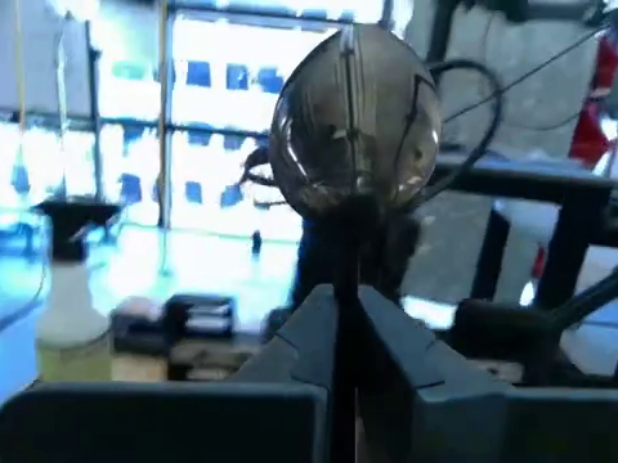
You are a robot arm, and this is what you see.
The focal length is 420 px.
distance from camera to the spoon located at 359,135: 0.10m
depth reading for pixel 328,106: 0.10m
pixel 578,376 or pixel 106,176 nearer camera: pixel 578,376
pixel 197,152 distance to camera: 3.00m
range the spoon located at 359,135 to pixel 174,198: 3.22m
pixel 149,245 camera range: 2.93m
